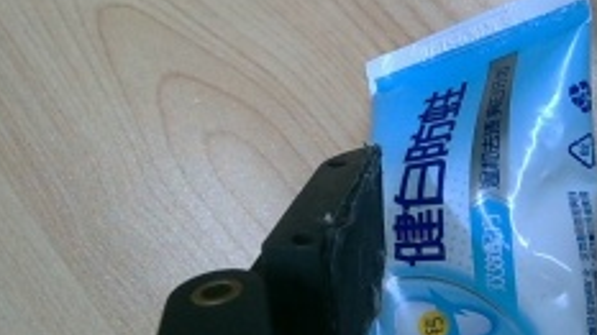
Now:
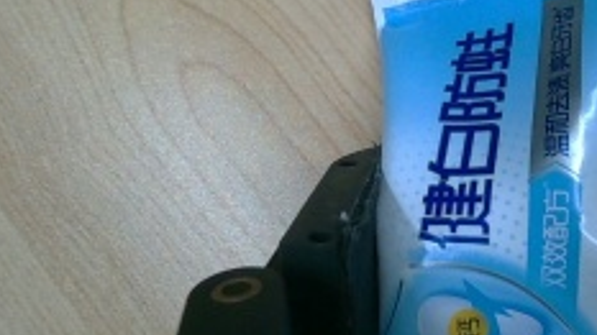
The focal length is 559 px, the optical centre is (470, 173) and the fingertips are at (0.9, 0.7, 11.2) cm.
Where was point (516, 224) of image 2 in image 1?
[463, 243]
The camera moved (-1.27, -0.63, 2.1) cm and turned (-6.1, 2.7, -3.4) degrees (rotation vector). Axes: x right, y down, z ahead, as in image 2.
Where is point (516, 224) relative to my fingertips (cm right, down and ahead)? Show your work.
In image 1: (463, 243)
Lens distortion: small
Without the rotation = (463, 243) rotated by (6.1, -2.7, 3.4) degrees = (434, 182)
Parallax in x = 434 - 516 = -82 px
Pixels from centre = 434 - 470 = -36 px
Depth = (focal length * move right - pixels from centre * move ahead) / parallax = (559 * (-1.27) - (-36) * 2.1) / (-82) = (-709.93 - (-75.6)) / (-82) = -634.33 / (-82) = 7.7 cm
Right of the camera = (x - centre x) * depth / focal length = (516 - 470) * 7.7 / 559 = 0.6 cm
Down from the camera = (y - centre y) * depth / focal length = (224 - 173) * 7.7 / 559 = 0.7 cm
Offset = (right, down, depth) - fingertips = (0.6, 0.7, 7.7) - (0.9, 0.7, 11.2) = (-0.3, 0.0, -3.5) cm
Between the fingers? maybe
